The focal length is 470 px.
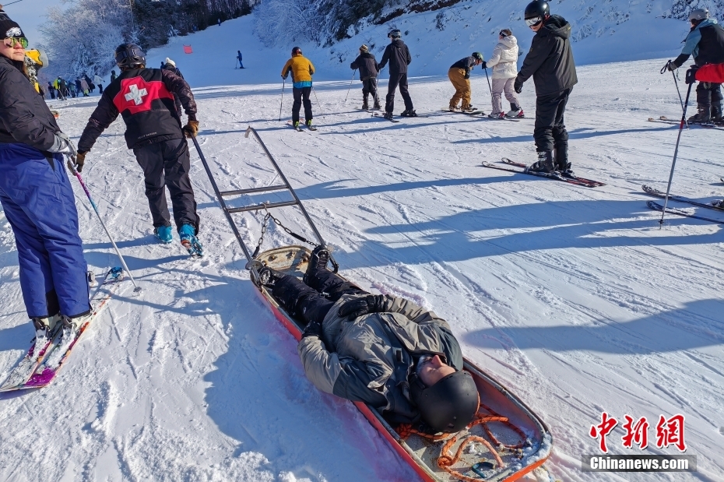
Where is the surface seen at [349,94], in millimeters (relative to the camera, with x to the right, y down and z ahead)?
(-413, -5012, 16141)

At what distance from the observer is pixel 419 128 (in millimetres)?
9766

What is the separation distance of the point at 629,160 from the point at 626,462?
5.62 meters

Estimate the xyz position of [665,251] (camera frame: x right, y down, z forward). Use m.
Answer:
(2.70, 0.10, 4.19)

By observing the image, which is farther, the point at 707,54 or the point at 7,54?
the point at 707,54

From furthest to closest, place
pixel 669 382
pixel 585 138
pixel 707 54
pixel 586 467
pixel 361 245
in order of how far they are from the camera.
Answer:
1. pixel 585 138
2. pixel 707 54
3. pixel 361 245
4. pixel 669 382
5. pixel 586 467

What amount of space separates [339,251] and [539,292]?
192 centimetres

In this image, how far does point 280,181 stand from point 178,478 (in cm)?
505

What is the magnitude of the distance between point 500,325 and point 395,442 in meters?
1.45

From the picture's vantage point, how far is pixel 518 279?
3.95 meters

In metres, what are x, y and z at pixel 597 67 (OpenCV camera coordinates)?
(7.81, -5.76, 15.62)

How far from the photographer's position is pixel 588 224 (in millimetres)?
4824

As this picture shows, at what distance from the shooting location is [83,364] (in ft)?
10.4

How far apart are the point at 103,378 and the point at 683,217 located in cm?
538

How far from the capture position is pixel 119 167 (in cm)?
824

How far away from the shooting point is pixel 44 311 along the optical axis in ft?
10.9

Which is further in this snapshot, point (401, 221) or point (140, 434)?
point (401, 221)

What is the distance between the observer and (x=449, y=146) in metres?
8.21

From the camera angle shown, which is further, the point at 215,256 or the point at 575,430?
the point at 215,256

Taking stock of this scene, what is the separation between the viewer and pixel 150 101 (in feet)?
14.0

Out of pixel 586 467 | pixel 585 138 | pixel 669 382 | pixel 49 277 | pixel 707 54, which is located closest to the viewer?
pixel 586 467

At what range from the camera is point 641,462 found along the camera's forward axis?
2.27m

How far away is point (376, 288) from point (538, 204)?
2.54m
